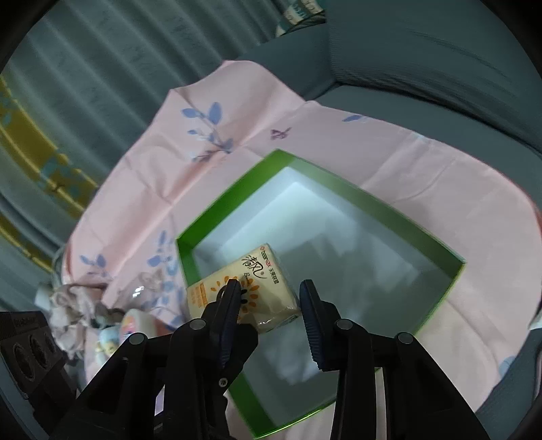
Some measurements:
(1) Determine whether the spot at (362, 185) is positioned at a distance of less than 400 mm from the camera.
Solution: Yes.
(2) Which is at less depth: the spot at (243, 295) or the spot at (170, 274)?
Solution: spot at (243, 295)
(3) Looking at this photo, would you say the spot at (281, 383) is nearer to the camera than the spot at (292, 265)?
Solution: Yes.
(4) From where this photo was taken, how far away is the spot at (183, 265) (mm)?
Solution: 244
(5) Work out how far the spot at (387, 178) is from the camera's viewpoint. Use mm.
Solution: 257
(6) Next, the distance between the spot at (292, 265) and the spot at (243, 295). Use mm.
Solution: 139
